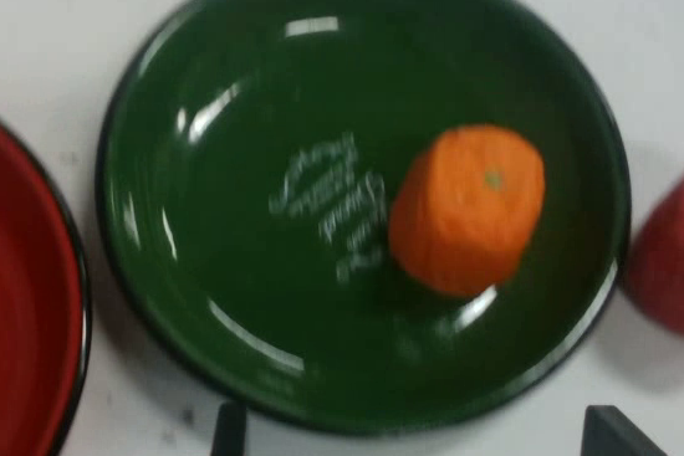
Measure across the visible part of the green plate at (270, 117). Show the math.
True size ≈ 21.7 cm
Edges: (100, 213), (629, 213)
Size in pixels = 629 - 100 = 529 px
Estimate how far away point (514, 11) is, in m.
0.342
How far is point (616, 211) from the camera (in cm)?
31.6
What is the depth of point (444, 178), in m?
0.290
